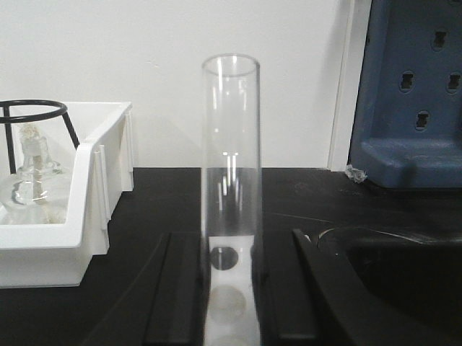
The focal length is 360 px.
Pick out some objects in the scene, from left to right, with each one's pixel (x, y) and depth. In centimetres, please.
white plastic bin: [32, 255]; 27.5 cm
clear glass flask: [38, 192]; 34.8 cm
clear glass flask: [231, 173]; 10.2 cm
black sink: [375, 287]; 37.4 cm
blue plastic panel: [407, 132]; 53.0 cm

